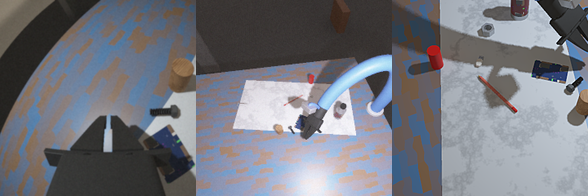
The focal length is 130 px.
Is the camera more than 20 centimeters away from the cylinder at <181, 74>? -> no
Please report the distance between the lens and the card at <177, 156>. Use a full sentence. -> The distance from the camera to the card at <177, 156> comes out to 15.9 centimeters.
What's the camera's distance to the bolt at <165, 111>? Use a full sentence. -> Measured from the camera, the bolt at <165, 111> is 18.4 centimeters away.
Guess how far pixel <62, 69> is from the lens. Use a full sentence. -> The depth of pixel <62, 69> is 33.1 centimeters.
depth from camera for pixel <174, 3>
Use a full sentence. -> Along the camera's viewing axis, pixel <174, 3> is 30.5 centimeters out.
